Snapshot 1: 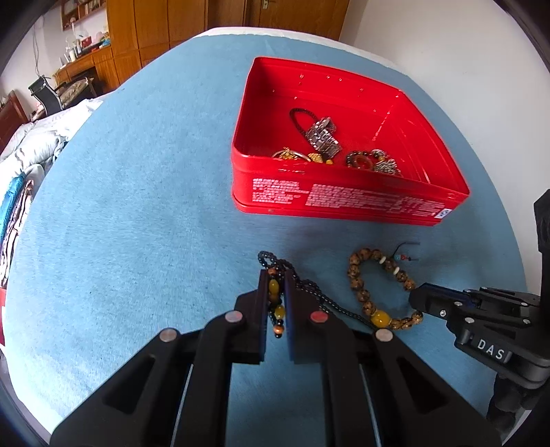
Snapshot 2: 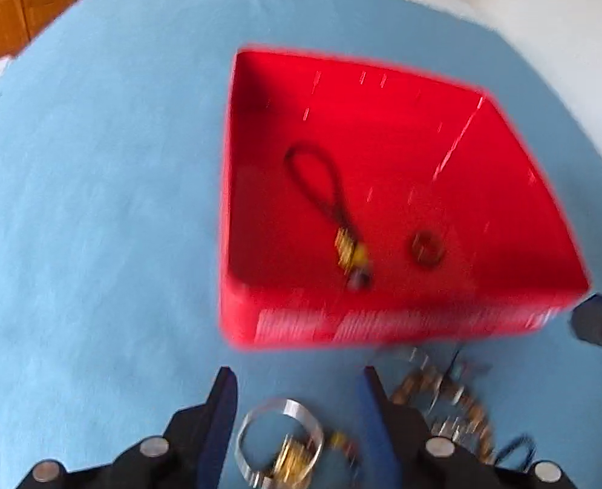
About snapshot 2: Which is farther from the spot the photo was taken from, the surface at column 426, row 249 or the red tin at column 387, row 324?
Looking at the surface at column 426, row 249 and the red tin at column 387, row 324, the one further back is the surface at column 426, row 249.
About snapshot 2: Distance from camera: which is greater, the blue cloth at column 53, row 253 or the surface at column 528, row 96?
Comparing how far the blue cloth at column 53, row 253 and the surface at column 528, row 96 are from the camera, the farther is the surface at column 528, row 96.
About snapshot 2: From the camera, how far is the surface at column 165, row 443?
The camera's distance to the surface at column 165, row 443 comes out to 0.070 m.
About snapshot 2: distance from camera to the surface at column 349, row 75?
Along the camera's viewing axis, the surface at column 349, row 75 is 0.304 m out.
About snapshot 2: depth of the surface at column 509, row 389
Measured from the camera, the surface at column 509, row 389 is 0.219 m away.
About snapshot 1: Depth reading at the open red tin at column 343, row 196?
As far as I can tell, the open red tin at column 343, row 196 is 0.156 m from the camera.
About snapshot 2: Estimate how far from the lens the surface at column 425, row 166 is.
The range from the camera to the surface at column 425, row 166 is 0.330 m.
